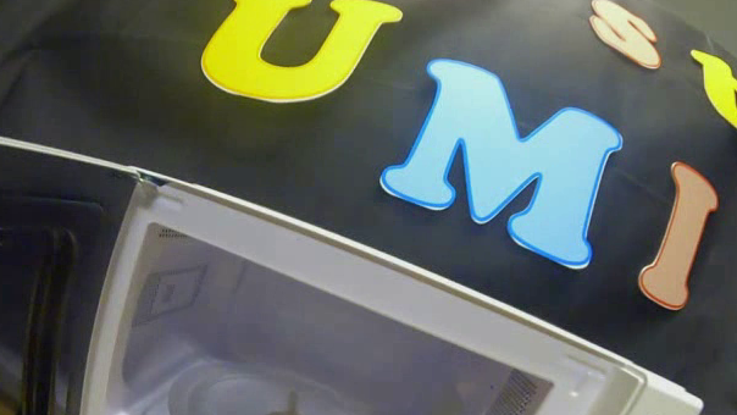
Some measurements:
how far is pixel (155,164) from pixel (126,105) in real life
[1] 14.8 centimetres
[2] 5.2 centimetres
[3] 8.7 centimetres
1
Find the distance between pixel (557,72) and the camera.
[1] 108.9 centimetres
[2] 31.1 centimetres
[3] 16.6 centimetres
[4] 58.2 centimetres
4
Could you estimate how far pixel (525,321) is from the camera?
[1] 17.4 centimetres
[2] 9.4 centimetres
1
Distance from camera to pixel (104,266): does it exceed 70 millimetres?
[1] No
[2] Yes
2
